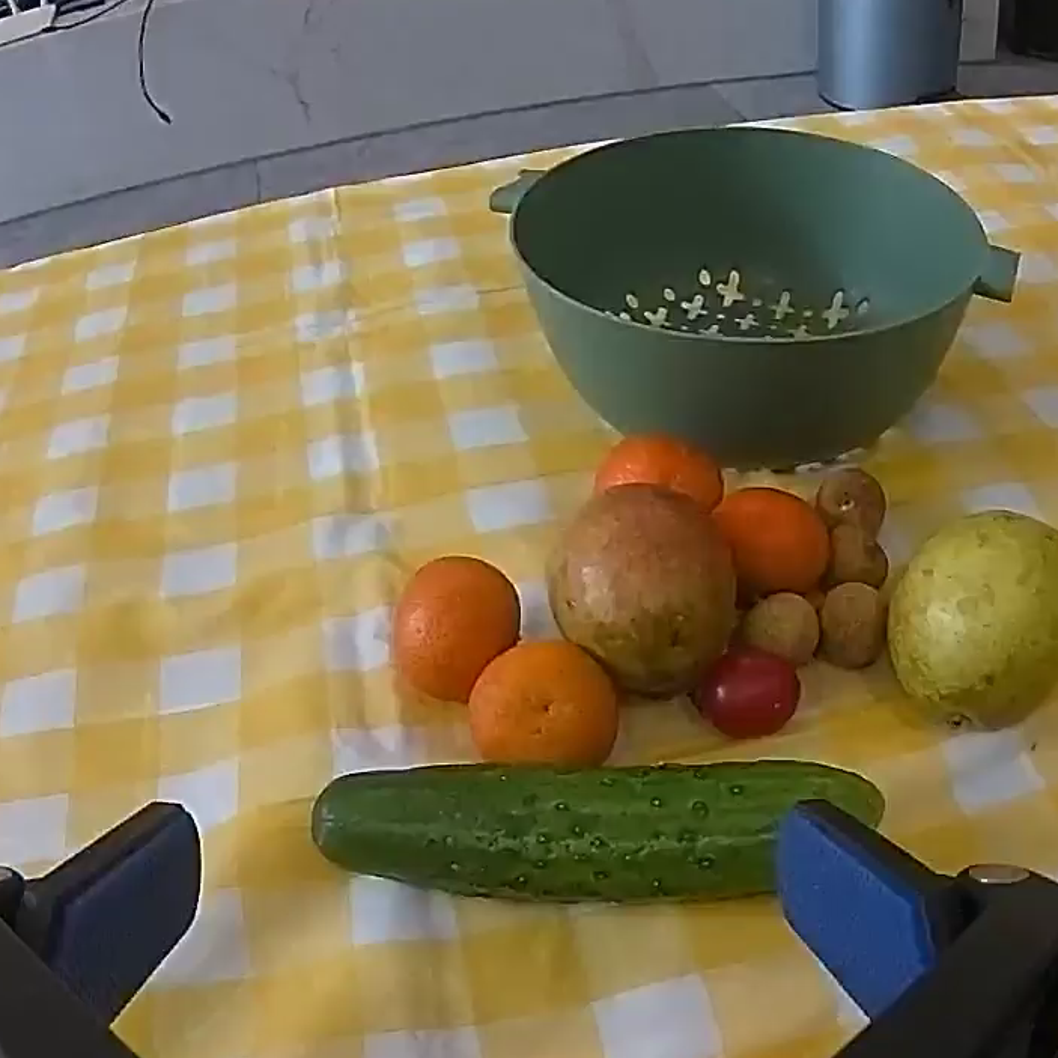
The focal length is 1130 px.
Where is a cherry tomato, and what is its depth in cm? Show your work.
Location: (750, 693)
Edges: (720, 732), (782, 658)
Size in the image = √((782 − 720)² + (732 − 658)²) = 97 px
Real size ≈ 3.0 cm
Distance from the camera = focal length × real size ÷ size in the image = 1130 × 3.0 ÷ 97 = 34.9 cm
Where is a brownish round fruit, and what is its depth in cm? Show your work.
Location: (644, 590)
Edges: (572, 514), (724, 653)
Size in the image = √((724 − 572)² + (653 − 514)²) = 206 px
Real size ≈ 6.4 cm
Distance from the camera = focal length × real size ÷ size in the image = 1130 × 6.4 ÷ 206 = 35.1 cm
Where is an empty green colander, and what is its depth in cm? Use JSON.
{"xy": [747, 301], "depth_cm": 53.6}
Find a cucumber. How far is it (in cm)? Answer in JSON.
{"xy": [574, 831], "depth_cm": 29.4}
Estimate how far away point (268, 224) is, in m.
0.66
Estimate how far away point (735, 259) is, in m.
0.53
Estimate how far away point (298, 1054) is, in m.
0.28
